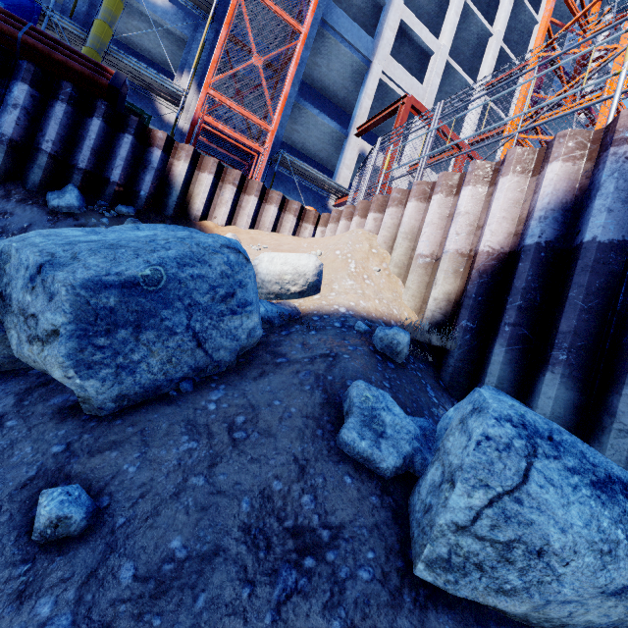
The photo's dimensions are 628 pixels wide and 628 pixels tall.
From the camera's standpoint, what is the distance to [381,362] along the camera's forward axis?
278cm

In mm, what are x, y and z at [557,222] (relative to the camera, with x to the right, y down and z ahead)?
(2402, -904, 3094)

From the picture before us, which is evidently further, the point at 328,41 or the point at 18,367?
the point at 328,41

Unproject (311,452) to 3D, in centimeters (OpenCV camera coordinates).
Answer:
(-1, 74, 168)

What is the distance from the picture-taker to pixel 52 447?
1.51m

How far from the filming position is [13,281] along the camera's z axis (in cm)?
171

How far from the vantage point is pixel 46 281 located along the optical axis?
5.22ft

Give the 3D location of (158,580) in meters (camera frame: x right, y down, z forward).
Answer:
(-0.56, 0.96, 1.13)

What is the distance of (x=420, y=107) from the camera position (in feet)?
45.0

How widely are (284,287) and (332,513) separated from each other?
8.87 ft

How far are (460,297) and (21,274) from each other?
401cm

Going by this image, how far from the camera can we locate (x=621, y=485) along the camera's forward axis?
43.7 inches

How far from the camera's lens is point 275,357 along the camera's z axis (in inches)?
99.6

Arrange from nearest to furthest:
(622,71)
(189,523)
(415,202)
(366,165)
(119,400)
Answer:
(189,523) < (119,400) < (622,71) < (415,202) < (366,165)

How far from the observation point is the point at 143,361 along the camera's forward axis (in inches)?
72.4

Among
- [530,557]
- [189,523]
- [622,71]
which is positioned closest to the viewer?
[530,557]

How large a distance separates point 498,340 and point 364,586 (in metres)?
2.70

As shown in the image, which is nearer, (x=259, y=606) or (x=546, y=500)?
(x=546, y=500)

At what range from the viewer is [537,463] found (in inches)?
43.9

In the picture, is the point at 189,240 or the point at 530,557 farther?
the point at 189,240

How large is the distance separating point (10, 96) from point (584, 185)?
8.01 m

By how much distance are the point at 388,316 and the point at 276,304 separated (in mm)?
1418

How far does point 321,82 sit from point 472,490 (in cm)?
2322
